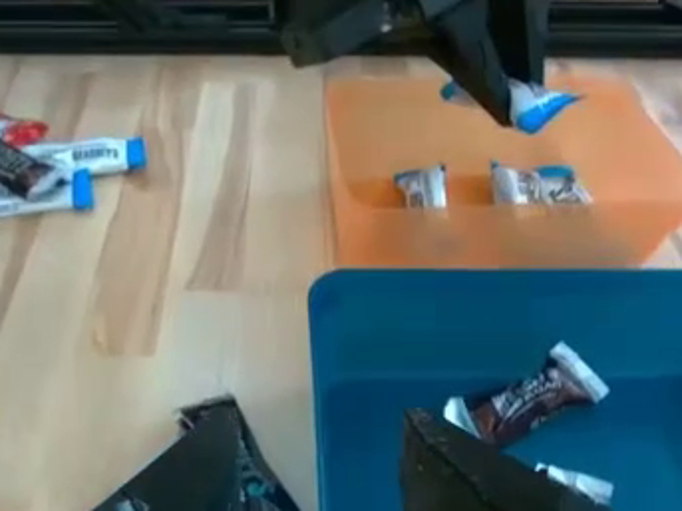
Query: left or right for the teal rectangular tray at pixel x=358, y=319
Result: right
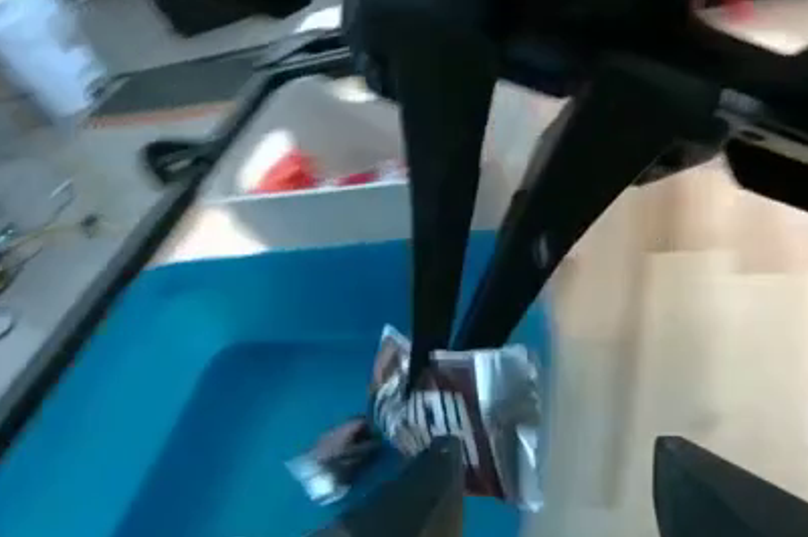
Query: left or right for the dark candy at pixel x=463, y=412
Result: left
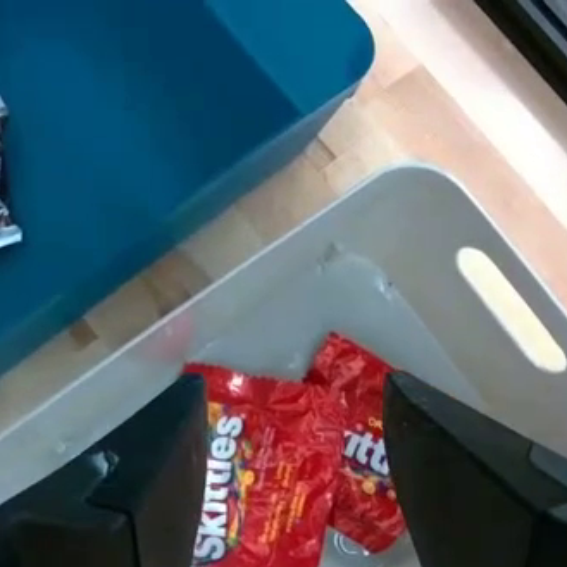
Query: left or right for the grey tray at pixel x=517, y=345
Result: right
